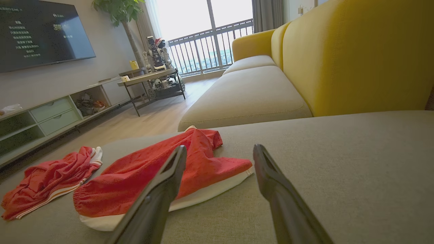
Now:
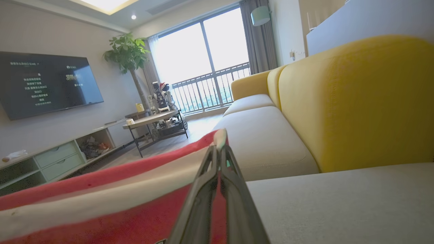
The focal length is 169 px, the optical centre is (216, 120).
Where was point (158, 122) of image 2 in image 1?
[154, 83]
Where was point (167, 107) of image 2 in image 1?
[163, 66]
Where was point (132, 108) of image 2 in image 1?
[126, 65]
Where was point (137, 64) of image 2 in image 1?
[130, 16]
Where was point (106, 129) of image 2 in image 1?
[101, 86]
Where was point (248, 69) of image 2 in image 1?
[251, 27]
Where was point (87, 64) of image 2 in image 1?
[75, 13]
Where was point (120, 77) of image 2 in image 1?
[112, 29]
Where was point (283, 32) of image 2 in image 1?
out of view
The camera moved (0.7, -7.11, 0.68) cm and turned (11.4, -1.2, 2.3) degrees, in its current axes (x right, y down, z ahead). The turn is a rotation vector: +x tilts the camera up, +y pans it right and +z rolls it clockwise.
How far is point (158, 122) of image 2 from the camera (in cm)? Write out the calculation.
In image 1: (154, 83)
Lens distortion: small
With the camera's turn undone = (154, 83) rotated by (-11.4, 1.2, -2.3) degrees = (159, 120)
Parallax in y = 120 - 122 = -2 px, too small to triangulate
Depth ≈ 285.0 cm
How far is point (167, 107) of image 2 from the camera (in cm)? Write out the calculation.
In image 1: (163, 66)
Lens distortion: small
With the camera's turn undone = (163, 66) rotated by (-11.4, 1.2, -2.3) degrees = (168, 103)
Parallax in y = 103 - 107 = -4 px, too small to triangulate
Depth ≈ 269.7 cm
